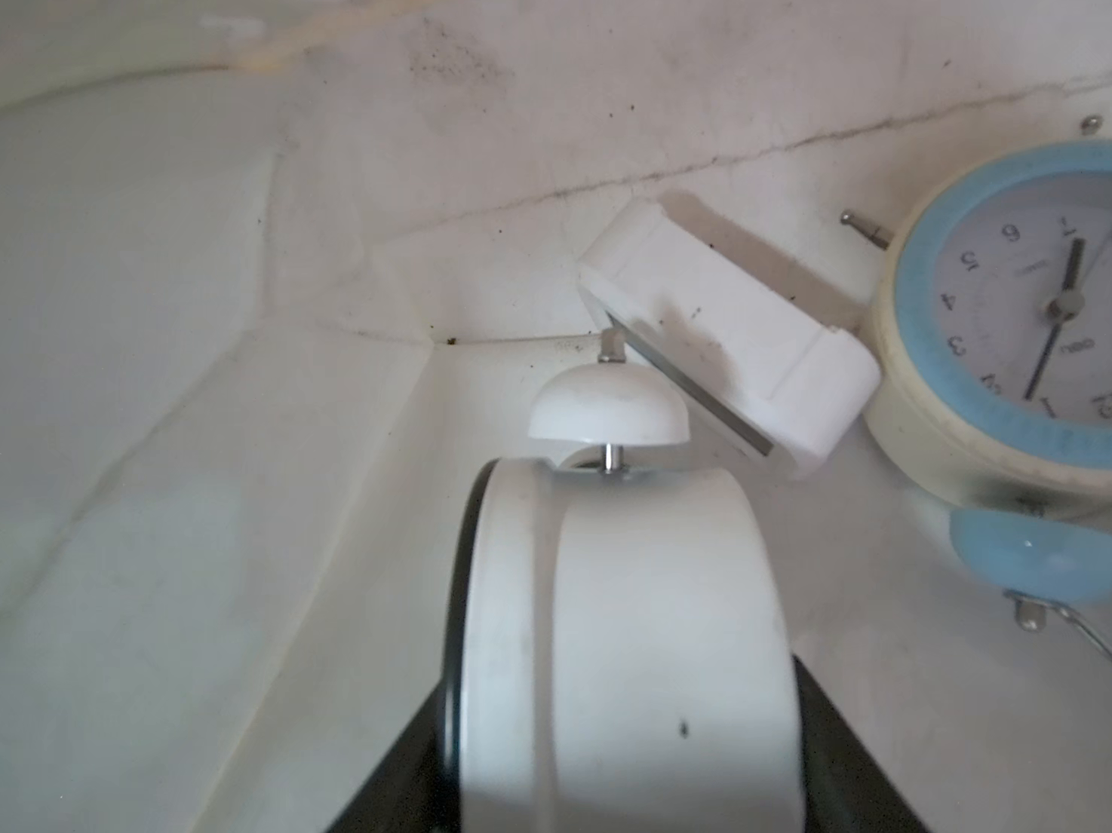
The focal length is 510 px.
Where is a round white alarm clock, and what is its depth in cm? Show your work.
Location: (1092, 328)
Edge pixels: (1091, 508), (1094, 141)
Apparent span = sqrt((1094 - 1091)**2 + (508 - 141)**2) = 367 px
True span ~ 8.2 cm
Distance = focal length * true span / apparent span = 510 * 8.2 / 367 = 11.4 cm
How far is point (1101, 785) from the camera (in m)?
0.113
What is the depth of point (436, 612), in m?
0.157
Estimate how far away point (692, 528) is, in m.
0.089
